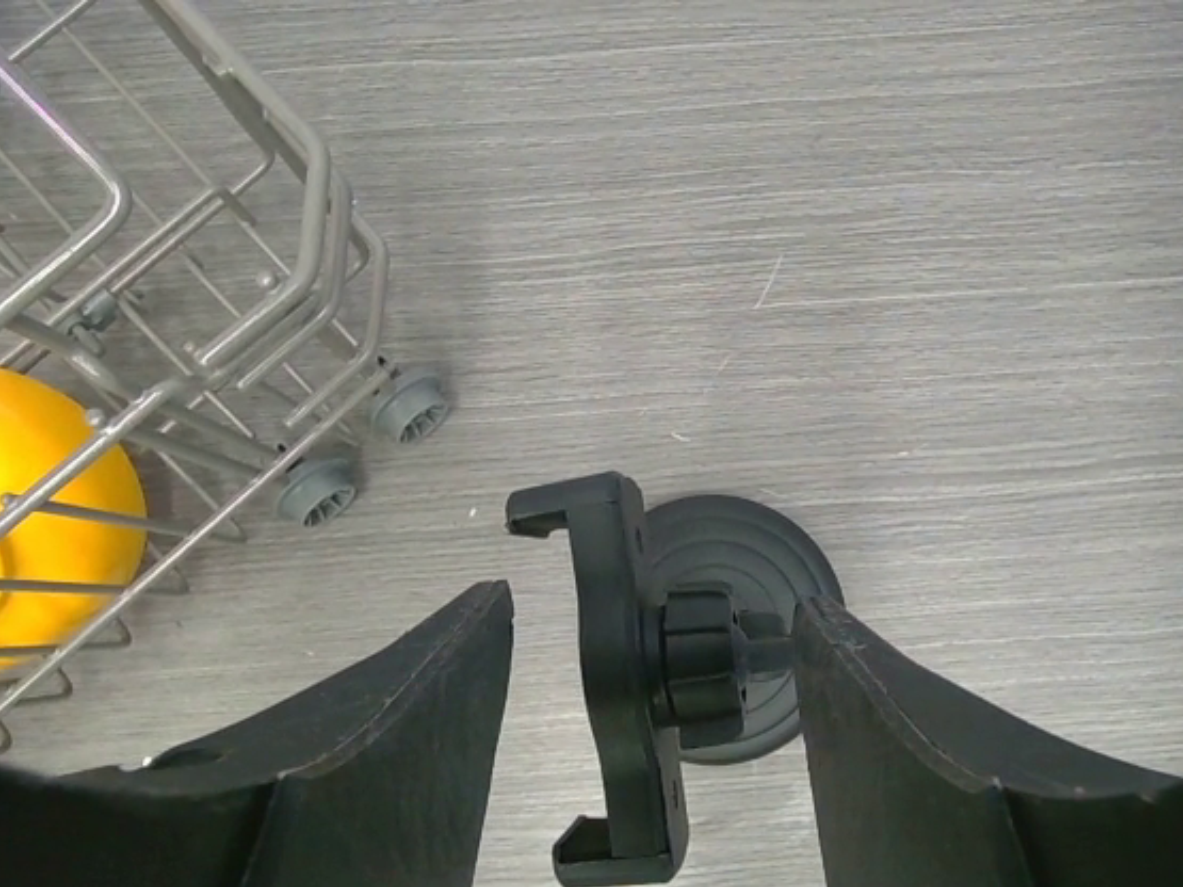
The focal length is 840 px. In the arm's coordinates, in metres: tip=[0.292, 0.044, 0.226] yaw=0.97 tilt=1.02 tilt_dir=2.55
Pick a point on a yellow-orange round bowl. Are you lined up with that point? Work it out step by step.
Yellow-orange round bowl: pixel (33, 425)
Where the gripper would land if lowered straight down: (649, 612)
Gap right in the picture: about -0.204 m
Gap up in the picture: about 0.060 m
Picture right, in the arm's axes = (cos(yaw), sin(yaw)) = (cos(0.97), sin(0.97)) = (0.565, 0.825)
Picture up, in the arm's axes = (-sin(yaw), cos(yaw)) = (-0.825, 0.565)
Move = gap right * picture right + gap up * picture up = -0.204 * (0.565, 0.825) + 0.060 * (-0.825, 0.565) = (-0.165, -0.134) m
Goal = tip + move = (0.292, 0.044) + (-0.165, -0.134) = (0.127, -0.090) m
Distance to move = sqrt((-0.165)^2 + (-0.134)^2) = 0.213 m
Lined up (within 0.02 m)? 0.213 >= 0.02, so no
